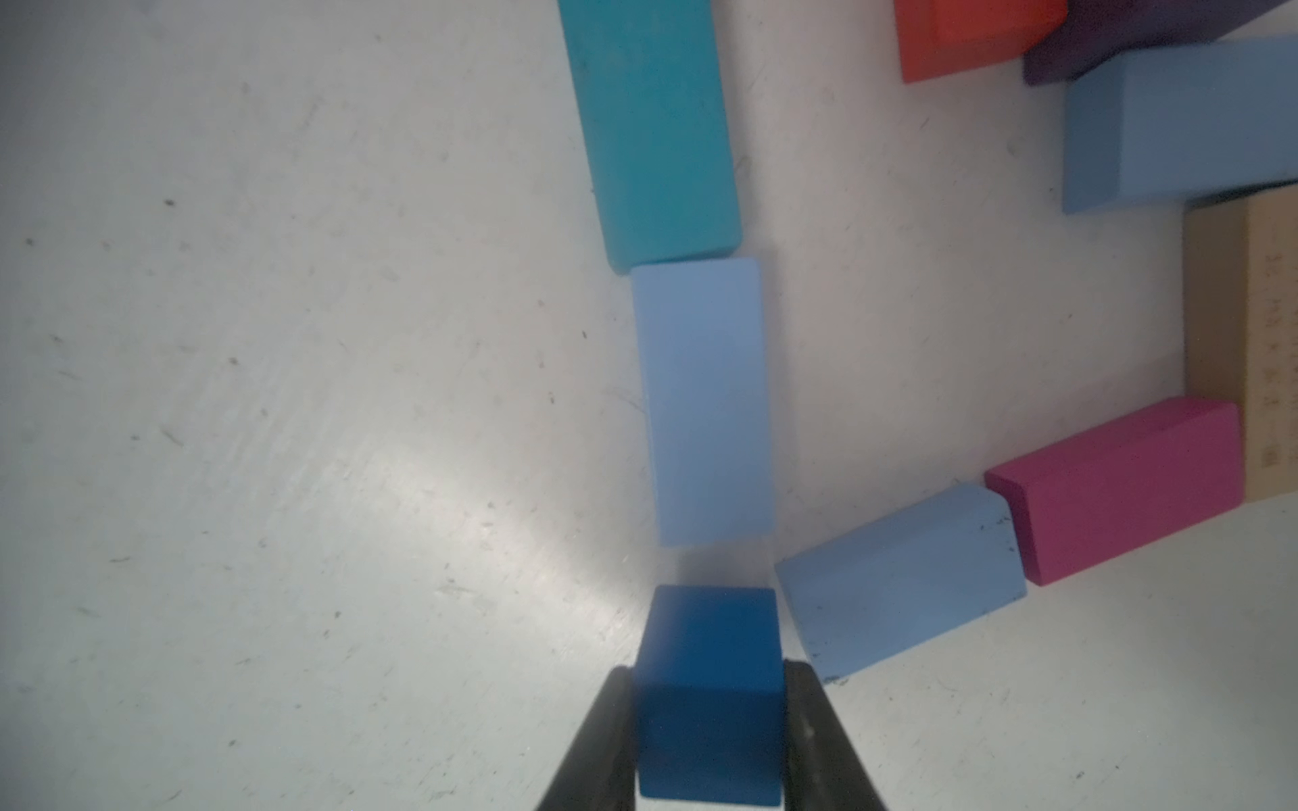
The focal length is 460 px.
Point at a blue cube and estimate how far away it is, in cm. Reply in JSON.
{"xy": [710, 695], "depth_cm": 8.2}
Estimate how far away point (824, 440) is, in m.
0.120
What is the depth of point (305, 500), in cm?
10.7
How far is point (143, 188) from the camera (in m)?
0.092
